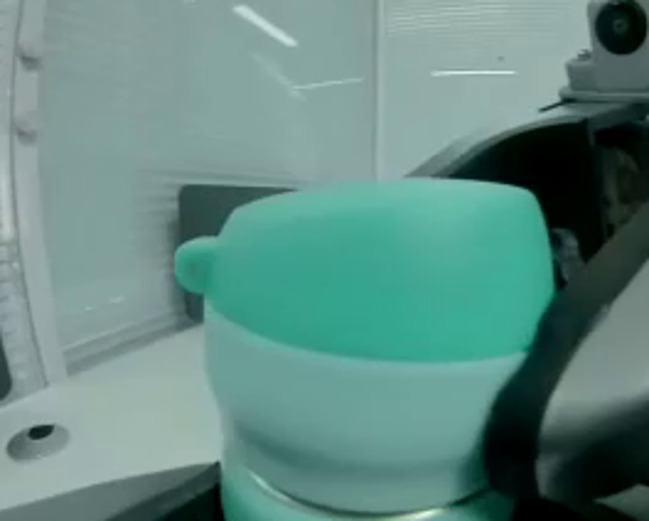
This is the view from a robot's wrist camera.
Q: Which one is more in the foreground, the point at [360, 175] or the point at [141, 401]?
A: the point at [141, 401]
Q: What's the distance to the point at [242, 99] from the camera position? Use meters.
A: 0.764 m
Q: Which has the lower depth value, the point at [89, 475] or the point at [605, 72]?
A: the point at [605, 72]
Q: Which has the larger depth value, the point at [114, 387] or the point at [124, 65]?
A: the point at [124, 65]
Q: Tell me how far it is between the point at [89, 475] and the point at [360, 175]. Use meters.
A: 1.217 m
Q: what is distance between the point at [242, 99] and the point at [114, 387]
Use meters.
A: 0.604 m
